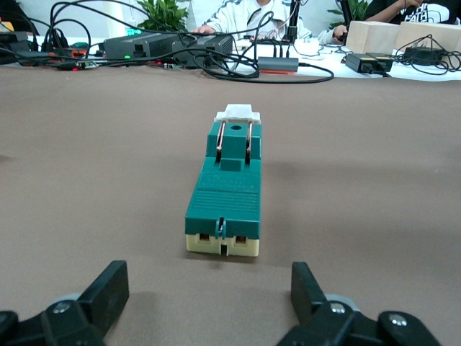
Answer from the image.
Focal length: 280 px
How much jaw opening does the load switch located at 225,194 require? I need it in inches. Approximately 1.7 in
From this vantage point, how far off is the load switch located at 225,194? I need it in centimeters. Approximately 17.5 cm
